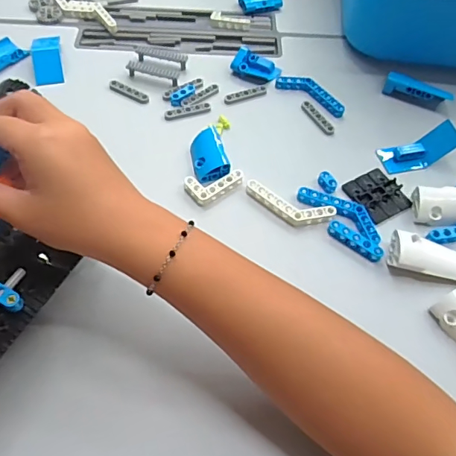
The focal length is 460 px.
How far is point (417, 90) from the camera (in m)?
0.482
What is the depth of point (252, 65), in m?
0.505
